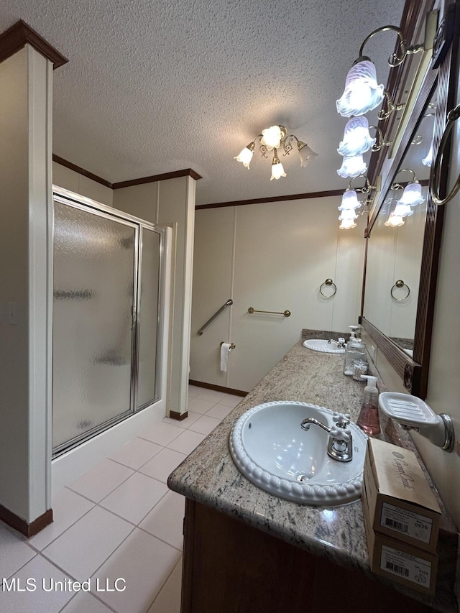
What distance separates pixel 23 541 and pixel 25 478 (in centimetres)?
30

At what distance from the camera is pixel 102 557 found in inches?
43.3

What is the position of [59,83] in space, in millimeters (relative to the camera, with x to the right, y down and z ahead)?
(-883, -1157, 1254)

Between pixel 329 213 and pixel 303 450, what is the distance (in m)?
2.31

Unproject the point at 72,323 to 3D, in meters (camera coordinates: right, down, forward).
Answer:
(-1.03, 0.11, 1.59)

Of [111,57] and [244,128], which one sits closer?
[111,57]

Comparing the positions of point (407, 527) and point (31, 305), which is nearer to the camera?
point (407, 527)

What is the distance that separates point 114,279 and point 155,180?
1.08 meters

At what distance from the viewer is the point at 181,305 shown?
7.50 feet

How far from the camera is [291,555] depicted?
49cm

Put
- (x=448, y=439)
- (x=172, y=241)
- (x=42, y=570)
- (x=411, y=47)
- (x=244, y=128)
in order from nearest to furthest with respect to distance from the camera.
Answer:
(x=448, y=439), (x=411, y=47), (x=42, y=570), (x=244, y=128), (x=172, y=241)

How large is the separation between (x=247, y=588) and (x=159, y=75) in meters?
1.91

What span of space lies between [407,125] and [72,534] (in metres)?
2.31

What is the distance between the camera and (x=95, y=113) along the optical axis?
1.46 metres

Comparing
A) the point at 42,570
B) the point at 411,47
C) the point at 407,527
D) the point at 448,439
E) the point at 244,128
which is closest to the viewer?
the point at 407,527

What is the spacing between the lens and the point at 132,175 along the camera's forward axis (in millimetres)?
2275

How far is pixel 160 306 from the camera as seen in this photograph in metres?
2.26

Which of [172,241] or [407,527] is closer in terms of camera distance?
[407,527]

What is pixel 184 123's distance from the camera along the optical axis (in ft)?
5.01

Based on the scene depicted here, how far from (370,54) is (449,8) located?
65 cm

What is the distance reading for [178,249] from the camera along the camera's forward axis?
224 cm

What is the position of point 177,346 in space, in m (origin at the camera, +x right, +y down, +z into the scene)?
(-0.50, 0.38, 2.31)

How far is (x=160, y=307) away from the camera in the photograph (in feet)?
7.41
